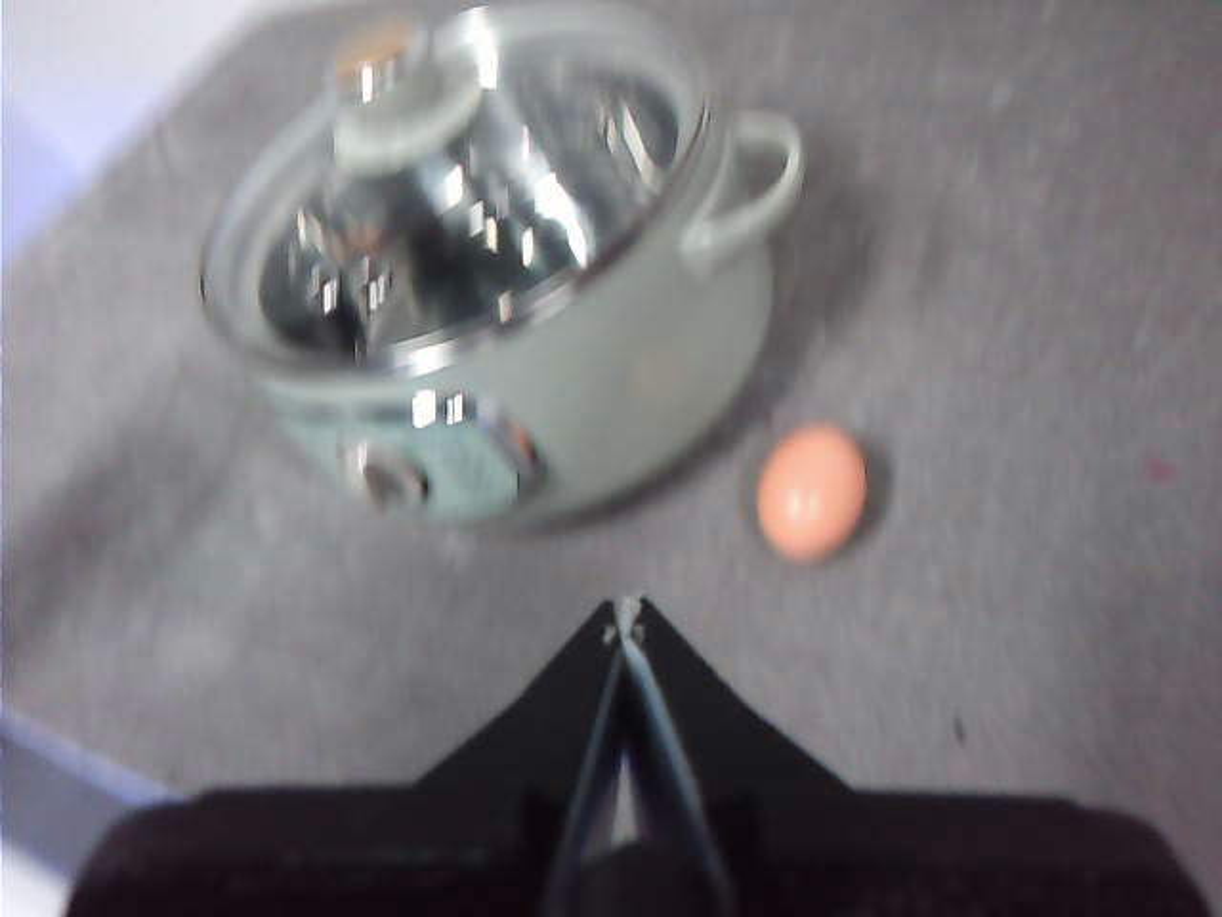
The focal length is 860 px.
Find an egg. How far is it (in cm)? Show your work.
Location: (812, 478)
Edges: (811, 426), (811, 560)
Span in pixels = 560 - 426 = 134 px
Real span ~ 5.6 cm
Distance = focal length * real span / span in pixels = 860 * 5.6 / 134 = 35.9 cm
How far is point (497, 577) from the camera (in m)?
0.41
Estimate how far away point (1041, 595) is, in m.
0.33
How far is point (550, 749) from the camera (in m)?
0.09
